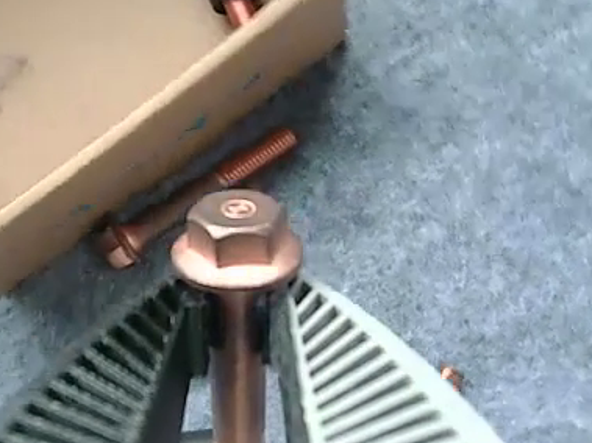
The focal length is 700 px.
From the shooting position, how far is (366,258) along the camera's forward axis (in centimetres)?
23.2

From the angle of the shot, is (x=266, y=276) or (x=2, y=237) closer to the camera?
(x=266, y=276)

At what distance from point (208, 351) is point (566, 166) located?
0.509 feet

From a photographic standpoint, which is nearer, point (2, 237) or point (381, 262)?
point (2, 237)

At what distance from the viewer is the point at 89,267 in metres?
0.24

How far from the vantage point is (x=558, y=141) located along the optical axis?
0.23 metres

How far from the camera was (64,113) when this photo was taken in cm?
24.7

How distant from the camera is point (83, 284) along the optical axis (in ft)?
0.79

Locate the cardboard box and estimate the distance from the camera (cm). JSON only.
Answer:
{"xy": [144, 155], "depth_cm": 21.1}

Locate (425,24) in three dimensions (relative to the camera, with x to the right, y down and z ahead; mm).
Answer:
(44, -68, 242)

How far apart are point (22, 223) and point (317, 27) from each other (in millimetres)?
106

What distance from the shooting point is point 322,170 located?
9.37 inches

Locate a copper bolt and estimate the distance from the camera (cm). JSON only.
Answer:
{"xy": [236, 240], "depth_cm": 11.2}

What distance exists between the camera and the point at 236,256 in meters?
0.11

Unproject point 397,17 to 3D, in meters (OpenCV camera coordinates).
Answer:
(0.035, -0.071, 0.243)

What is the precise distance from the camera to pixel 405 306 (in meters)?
0.23

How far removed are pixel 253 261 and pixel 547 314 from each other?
14.1cm

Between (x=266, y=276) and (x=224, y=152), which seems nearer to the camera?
(x=266, y=276)

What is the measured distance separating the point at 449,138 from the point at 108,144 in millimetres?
112
